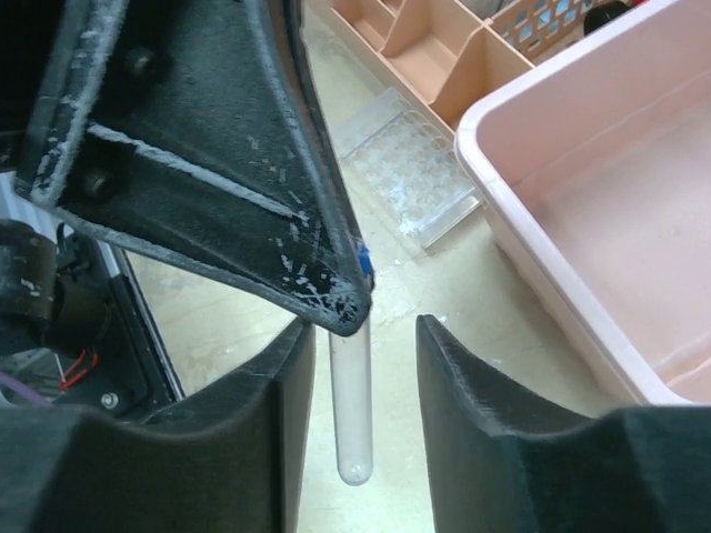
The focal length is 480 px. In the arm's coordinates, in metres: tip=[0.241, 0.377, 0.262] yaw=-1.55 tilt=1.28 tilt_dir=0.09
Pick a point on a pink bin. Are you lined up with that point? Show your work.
Pink bin: pixel (643, 154)
Spot straight below the gripper: (364, 323)
Error right in the picture ≈ 0.187 m
Error up in the picture ≈ 0.201 m
Picture right, in the arm's axes = (cos(yaw), sin(yaw)) = (cos(-1.55), sin(-1.55)) = (0.021, -1.000)
Picture up, in the arm's axes = (-sin(yaw), cos(yaw)) = (1.000, 0.021)
Move = error right · picture right + error up · picture up = 0.187 · (0.021, -1.000) + 0.201 · (1.000, 0.021) = (0.205, -0.183) m
Goal = tip + move = (0.241, 0.377) + (0.205, -0.183) = (0.446, 0.194) m
Length of the move = √(0.205² + (-0.183)²) = 0.275 m
Lined up (within 0.02 m)? 0.275 ≥ 0.02, so no
